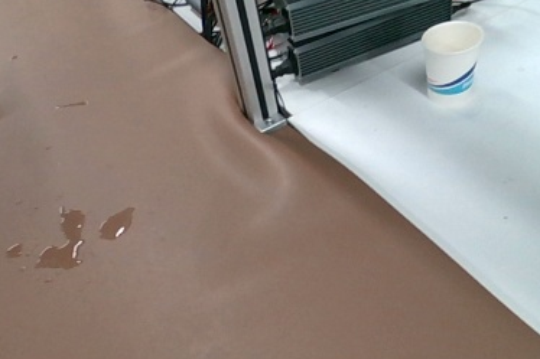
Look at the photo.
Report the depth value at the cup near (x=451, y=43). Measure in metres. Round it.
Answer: The camera is 0.67 m from the cup near (x=451, y=43).
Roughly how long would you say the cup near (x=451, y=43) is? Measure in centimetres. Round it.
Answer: Looks like 10 cm.
